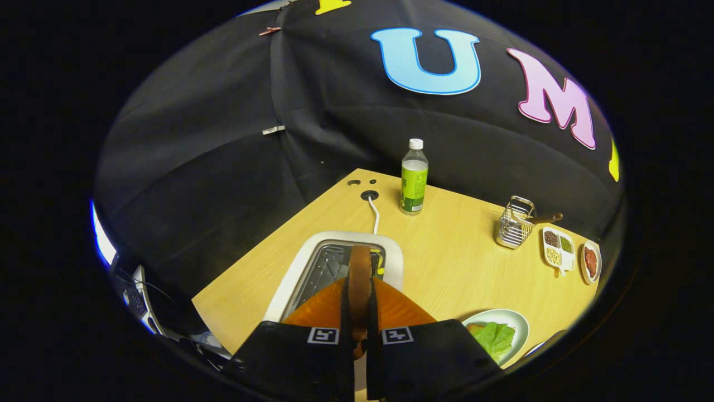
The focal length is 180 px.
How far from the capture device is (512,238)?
0.319 metres

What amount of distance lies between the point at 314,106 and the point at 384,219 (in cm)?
57.5

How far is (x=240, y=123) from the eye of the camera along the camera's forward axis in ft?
1.731

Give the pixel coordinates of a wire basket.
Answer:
(515, 226)

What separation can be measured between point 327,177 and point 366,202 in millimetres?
388

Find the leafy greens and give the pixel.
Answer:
(493, 338)

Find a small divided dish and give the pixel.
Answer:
(559, 249)

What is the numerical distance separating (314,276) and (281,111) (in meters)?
0.776

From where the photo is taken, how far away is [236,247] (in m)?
0.667

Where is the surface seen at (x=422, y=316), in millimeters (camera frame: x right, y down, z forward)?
(34, 70, 81)

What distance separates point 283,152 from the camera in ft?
2.411

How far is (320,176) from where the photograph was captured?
0.832 m

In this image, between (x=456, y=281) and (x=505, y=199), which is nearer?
(x=456, y=281)

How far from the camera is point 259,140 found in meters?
0.625

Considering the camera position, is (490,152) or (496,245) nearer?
(496,245)

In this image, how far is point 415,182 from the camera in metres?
0.402

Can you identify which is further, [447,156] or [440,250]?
[447,156]

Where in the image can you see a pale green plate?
(515,319)

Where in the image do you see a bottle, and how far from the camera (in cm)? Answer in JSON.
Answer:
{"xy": [414, 175], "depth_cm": 39.0}

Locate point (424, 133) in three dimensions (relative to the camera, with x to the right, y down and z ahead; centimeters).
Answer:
(18.8, -25.9, 49.0)

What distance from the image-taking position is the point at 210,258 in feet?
1.853

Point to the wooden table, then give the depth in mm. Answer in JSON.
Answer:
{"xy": [445, 263], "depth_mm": 332}

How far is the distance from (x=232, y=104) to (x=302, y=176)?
517 mm
